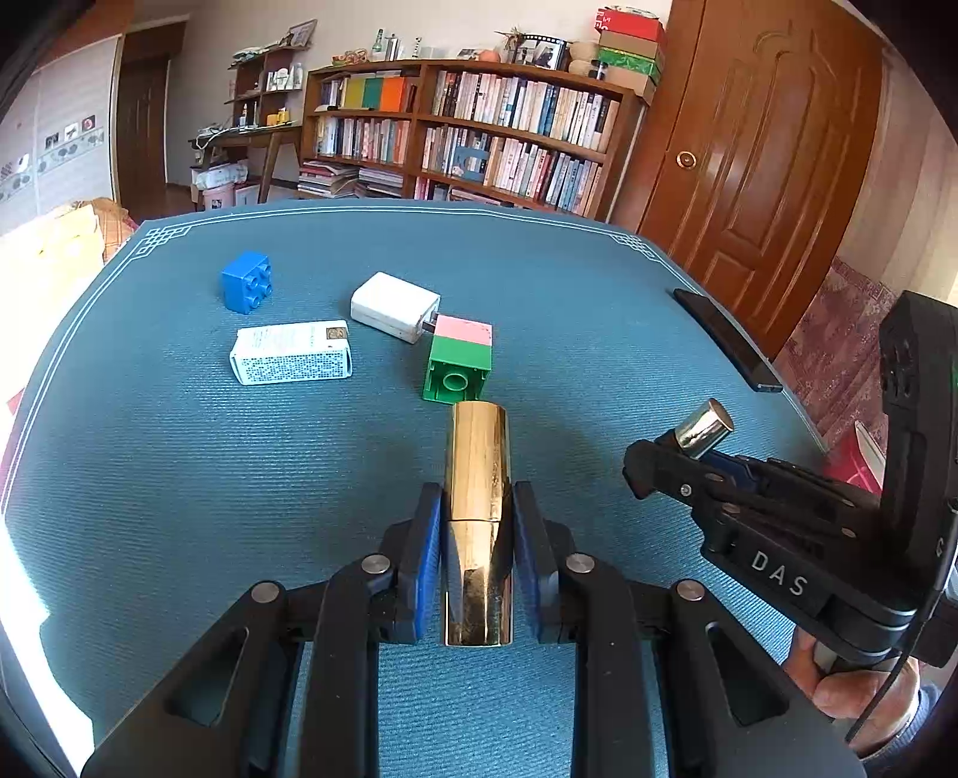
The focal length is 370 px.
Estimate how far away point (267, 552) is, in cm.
12.6
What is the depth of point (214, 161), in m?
1.839
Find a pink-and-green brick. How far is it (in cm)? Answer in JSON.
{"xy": [459, 362], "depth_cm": 18.2}
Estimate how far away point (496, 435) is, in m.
0.120
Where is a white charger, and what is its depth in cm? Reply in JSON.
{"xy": [393, 305], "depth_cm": 21.8}
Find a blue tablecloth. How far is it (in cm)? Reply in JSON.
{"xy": [179, 479], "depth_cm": 13.2}
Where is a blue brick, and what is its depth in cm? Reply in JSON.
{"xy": [246, 291], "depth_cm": 20.3}
